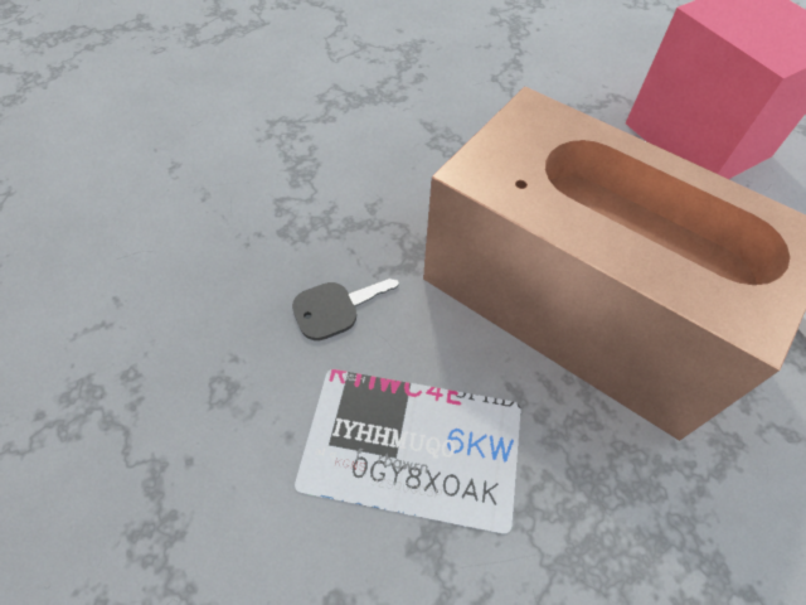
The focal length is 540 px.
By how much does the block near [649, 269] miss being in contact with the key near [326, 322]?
Approx. 13 mm.
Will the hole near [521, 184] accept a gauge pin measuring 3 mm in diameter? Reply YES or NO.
YES.
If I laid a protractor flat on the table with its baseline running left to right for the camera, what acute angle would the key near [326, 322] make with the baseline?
Approx. 25°.
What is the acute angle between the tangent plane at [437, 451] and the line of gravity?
Approx. 90°.
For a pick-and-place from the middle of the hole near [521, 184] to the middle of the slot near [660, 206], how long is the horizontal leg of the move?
Approx. 52 mm.
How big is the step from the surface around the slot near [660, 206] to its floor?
Approx. 20 mm.
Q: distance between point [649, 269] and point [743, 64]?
Approx. 142 mm.
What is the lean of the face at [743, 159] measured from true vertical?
Approx. 0°.
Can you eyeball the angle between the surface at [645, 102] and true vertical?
Approx. 0°.
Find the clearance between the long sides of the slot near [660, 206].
Approx. 35 mm.
